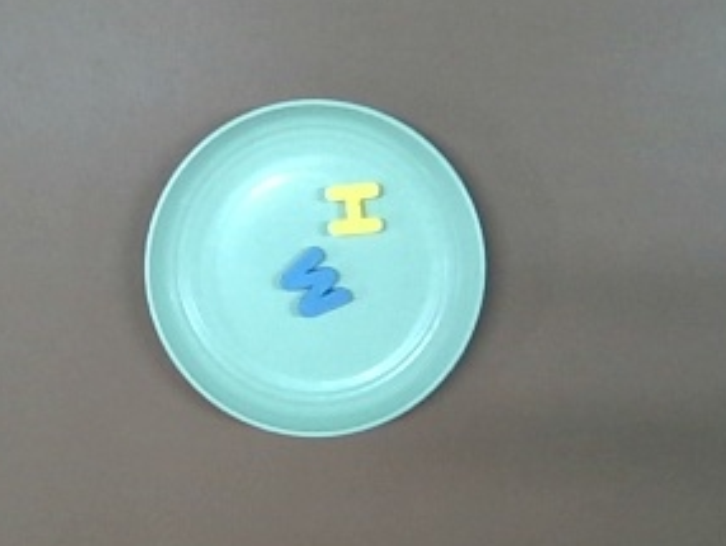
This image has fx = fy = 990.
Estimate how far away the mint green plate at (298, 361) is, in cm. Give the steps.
Physical span ≈ 19.9 cm
Edge pixels: (145, 267), (483, 267)
Span in the image = 483 - 145 = 338 px
Depth = focal length × physical span / span in the image = 990 × 19.9 / 338 = 58.3 cm
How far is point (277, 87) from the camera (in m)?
0.59
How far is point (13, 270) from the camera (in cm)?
61.8
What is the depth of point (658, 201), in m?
0.58
